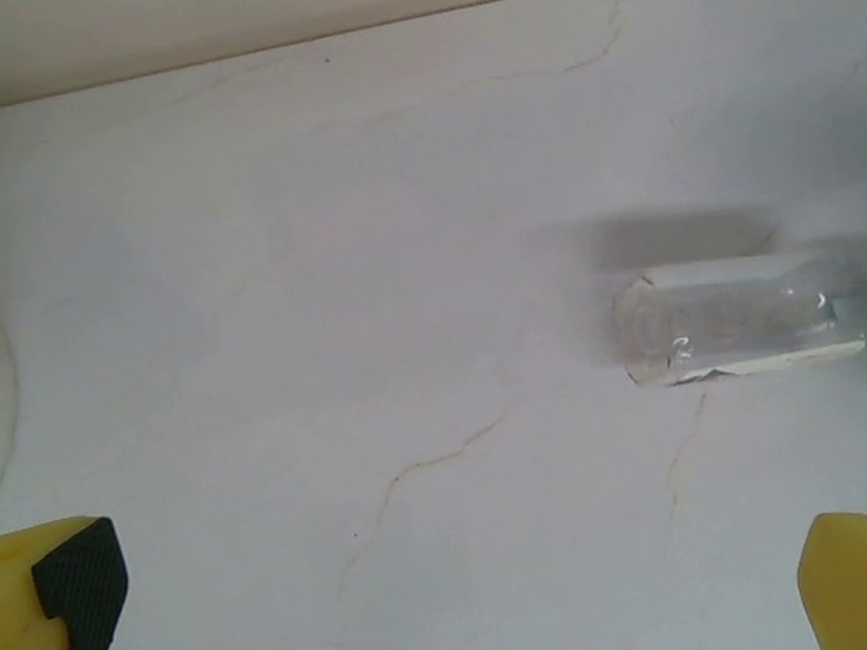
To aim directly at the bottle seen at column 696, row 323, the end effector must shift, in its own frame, down.
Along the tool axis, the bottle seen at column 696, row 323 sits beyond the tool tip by 246mm.
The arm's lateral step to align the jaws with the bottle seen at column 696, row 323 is 126mm to the right.
